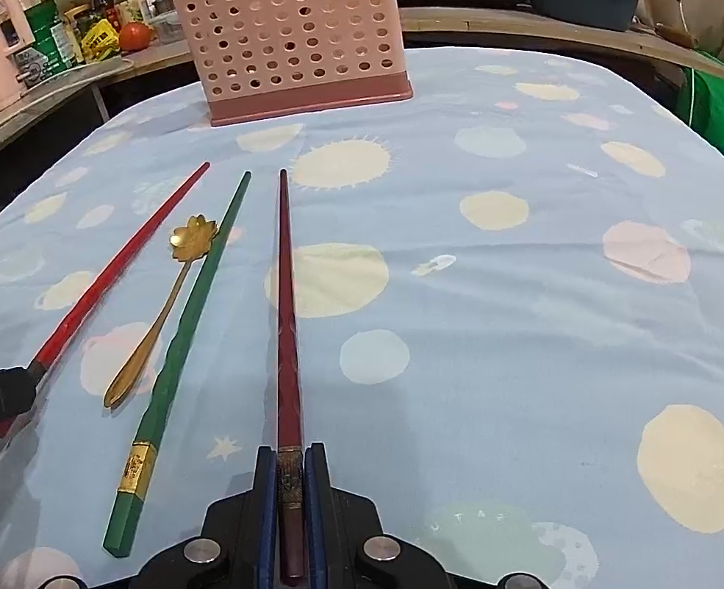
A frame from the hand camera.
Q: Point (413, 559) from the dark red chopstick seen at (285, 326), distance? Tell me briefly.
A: Between point (413, 559) and the dark red chopstick seen at (285, 326), the distance is 0.110 meters.
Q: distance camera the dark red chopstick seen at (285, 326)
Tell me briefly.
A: The dark red chopstick seen at (285, 326) is at a depth of 0.167 meters.
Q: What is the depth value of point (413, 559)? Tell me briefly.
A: The range from the camera to point (413, 559) is 0.069 meters.
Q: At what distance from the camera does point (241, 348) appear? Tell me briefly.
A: The estimated depth of point (241, 348) from the camera is 0.168 meters.
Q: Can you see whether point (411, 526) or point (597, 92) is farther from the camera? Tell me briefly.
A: Comparing point (597, 92) and point (411, 526), the more distant object is point (597, 92).
